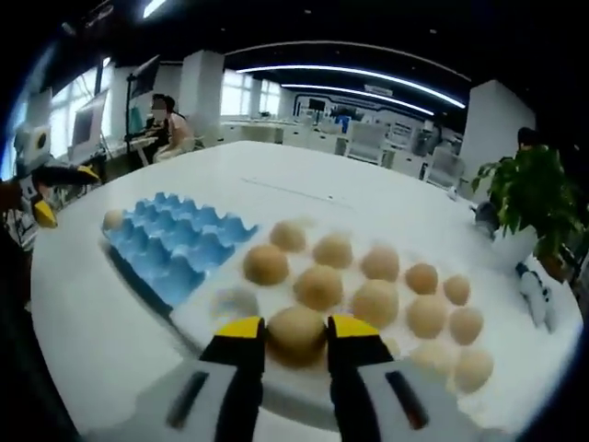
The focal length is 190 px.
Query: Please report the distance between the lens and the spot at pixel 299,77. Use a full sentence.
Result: The image puts the spot at pixel 299,77 at a depth of 5043 mm.
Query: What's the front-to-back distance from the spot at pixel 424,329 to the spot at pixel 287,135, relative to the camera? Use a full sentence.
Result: Subtracting the depth of the spot at pixel 424,329 from that of the spot at pixel 287,135 gives 2424 mm.
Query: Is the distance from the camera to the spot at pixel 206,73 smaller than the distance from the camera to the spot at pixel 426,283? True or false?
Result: false
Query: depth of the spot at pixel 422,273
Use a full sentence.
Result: The spot at pixel 422,273 is at a depth of 166 mm.
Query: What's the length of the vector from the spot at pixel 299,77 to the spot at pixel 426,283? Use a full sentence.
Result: The spot at pixel 426,283 lies at a distance from the spot at pixel 299,77 of about 7065 mm.
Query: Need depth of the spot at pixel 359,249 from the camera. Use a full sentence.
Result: The image puts the spot at pixel 359,249 at a depth of 203 mm.
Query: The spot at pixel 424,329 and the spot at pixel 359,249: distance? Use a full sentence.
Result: The distance of the spot at pixel 424,329 from the spot at pixel 359,249 is about 111 mm.
